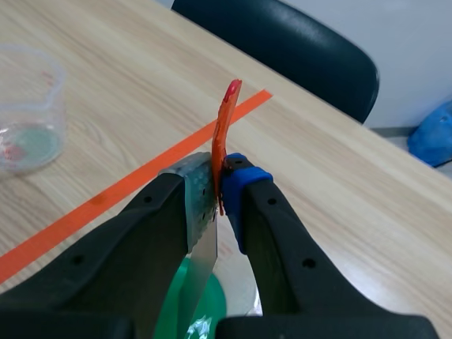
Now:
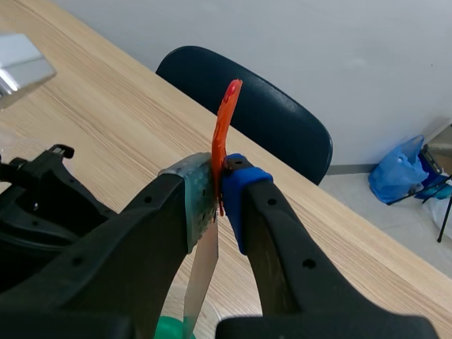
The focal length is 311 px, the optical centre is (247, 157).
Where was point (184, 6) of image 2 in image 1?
out of view
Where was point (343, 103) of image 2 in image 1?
[381, 55]
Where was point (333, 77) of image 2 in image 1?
[370, 24]
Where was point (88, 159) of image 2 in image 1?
[92, 90]
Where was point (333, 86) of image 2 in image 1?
[370, 35]
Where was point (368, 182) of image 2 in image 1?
[407, 146]
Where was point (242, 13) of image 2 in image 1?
out of view
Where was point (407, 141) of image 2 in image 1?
out of view
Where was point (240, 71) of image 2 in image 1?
out of view
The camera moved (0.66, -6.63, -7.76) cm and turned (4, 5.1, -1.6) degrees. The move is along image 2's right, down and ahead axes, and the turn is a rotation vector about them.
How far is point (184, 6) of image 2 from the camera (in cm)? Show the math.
Same point in image 1: out of view, so can't triangulate
Estimated depth ≈ 87.0 cm
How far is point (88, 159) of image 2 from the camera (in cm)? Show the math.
Same point in image 1: (92, 90)
Lens distortion: small
With the camera's turn undone = (92, 90) rotated by (-4, -5.1, 1.6) degrees = (60, 105)
Shift in y = 105 - 159 = -54 px
Pixels from centre = 105 - 157 = -52 px
Depth = (focal length × move down - pixels from centre × move ahead) / shift = (311 × (-6.63) - (-52) × (-7.76)) / (-54) = (-2061.93 - 403.52) / (-54) = -2465.45 / (-54) = 45.7 cm
